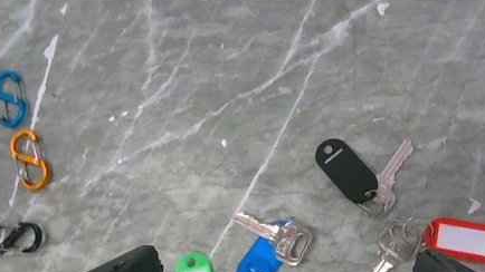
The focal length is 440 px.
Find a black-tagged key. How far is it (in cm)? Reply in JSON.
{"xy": [335, 158], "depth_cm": 27.7}
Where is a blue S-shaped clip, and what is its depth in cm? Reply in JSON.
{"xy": [6, 97], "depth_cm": 34.3}
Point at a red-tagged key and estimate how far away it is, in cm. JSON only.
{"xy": [465, 240], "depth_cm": 24.8}
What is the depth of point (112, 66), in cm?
33.4
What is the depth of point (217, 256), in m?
0.28
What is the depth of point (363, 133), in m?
0.28
